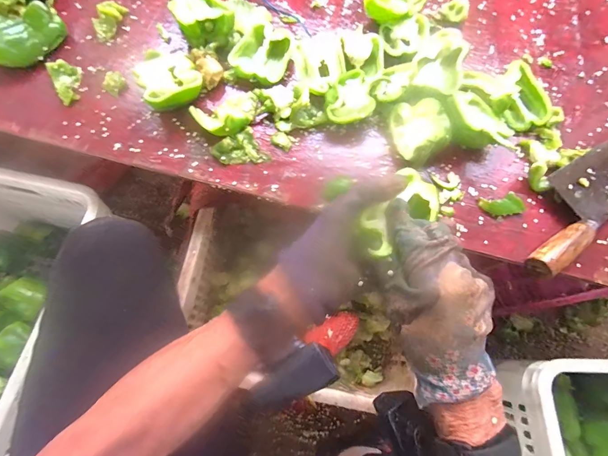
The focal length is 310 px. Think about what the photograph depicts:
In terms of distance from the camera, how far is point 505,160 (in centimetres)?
43.4

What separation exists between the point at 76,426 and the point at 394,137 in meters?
0.444

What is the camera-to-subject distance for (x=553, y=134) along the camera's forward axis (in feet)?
1.441

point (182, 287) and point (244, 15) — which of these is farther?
point (244, 15)

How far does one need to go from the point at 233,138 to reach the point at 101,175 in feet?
1.728

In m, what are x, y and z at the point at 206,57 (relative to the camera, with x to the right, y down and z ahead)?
(-0.143, -0.247, 0.446)

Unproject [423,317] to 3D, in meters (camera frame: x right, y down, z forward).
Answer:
(0.084, 0.063, 0.219)

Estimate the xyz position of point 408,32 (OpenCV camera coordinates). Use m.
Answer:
(0.158, -0.298, 0.480)

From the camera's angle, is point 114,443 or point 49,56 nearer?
point 114,443

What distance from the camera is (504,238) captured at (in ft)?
1.289

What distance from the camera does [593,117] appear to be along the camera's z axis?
0.459 metres

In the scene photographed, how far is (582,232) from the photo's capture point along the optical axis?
364 mm

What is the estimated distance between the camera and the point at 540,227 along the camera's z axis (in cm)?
39.6

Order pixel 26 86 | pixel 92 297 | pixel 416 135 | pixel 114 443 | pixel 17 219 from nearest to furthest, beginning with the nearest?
pixel 114 443 → pixel 92 297 → pixel 416 135 → pixel 26 86 → pixel 17 219

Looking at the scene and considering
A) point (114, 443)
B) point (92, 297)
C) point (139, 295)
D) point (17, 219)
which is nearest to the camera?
point (114, 443)

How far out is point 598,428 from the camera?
1.531 ft

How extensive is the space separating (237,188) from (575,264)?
1.404ft

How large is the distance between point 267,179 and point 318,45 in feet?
0.699

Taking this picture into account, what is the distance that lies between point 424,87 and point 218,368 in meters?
0.442

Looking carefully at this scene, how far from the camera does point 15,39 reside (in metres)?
0.451

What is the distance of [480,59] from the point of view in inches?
19.63

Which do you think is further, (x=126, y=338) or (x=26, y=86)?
(x=26, y=86)

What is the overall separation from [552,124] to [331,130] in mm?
306
